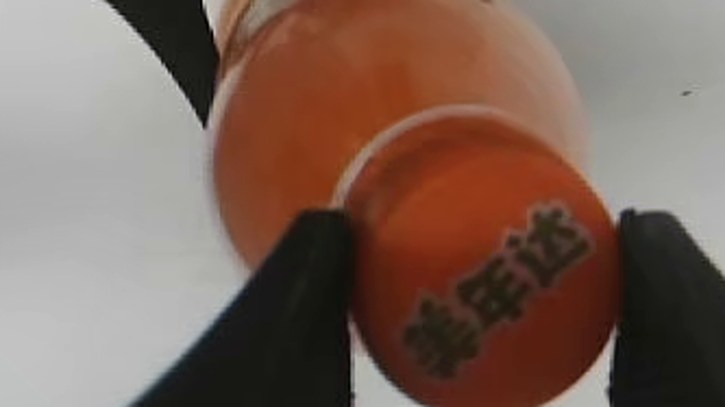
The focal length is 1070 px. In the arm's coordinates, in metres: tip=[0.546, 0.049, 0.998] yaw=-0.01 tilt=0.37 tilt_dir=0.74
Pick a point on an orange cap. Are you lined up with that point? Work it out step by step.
Orange cap: pixel (488, 277)
Spot straight below the gripper: (486, 296)
Gap right in the image ≈ -0.002 m
Gap up in the image ≈ 0.005 m
Image right, in the arm's axes = (cos(yaw), sin(yaw)) = (cos(-0.01), sin(-0.01)) = (1.000, -0.010)
Image up, in the arm's axes = (-sin(yaw), cos(yaw)) = (0.010, 1.000)
Move = gap right · image right + gap up · image up = -0.002 · (1.000, -0.010) + 0.005 · (0.010, 1.000) = (-0.002, 0.005) m
Goal = tip + move = (0.546, 0.049) + (-0.002, 0.005) = (0.544, 0.054) m
Length of the move = √((-0.002)² + 0.005²) = 0.005 m
Lined up (within 0.02 m)? 0.005 < 0.02, so yes
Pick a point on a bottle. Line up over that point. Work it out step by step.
Bottle: pixel (388, 92)
Spot straight below the gripper: (486, 296)
Gap right in the image ≈ -0.005 m
Gap up in the image ≈ 0.019 m
Image right, in the arm's axes = (cos(yaw), sin(yaw)) = (cos(-0.01), sin(-0.01)) = (1.000, -0.010)
Image up, in the arm's axes = (-sin(yaw), cos(yaw)) = (0.010, 1.000)
Move = gap right · image right + gap up · image up = -0.005 · (1.000, -0.010) + 0.019 · (0.010, 1.000) = (-0.005, 0.019) m
Goal = tip + move = (0.546, 0.049) + (-0.005, 0.019) = (0.541, 0.068) m
Length of the move = √((-0.005)² + 0.019²) = 0.01965 m
Lined up before the move (within 0.02 m)? 0.01965 < 0.02, so yes
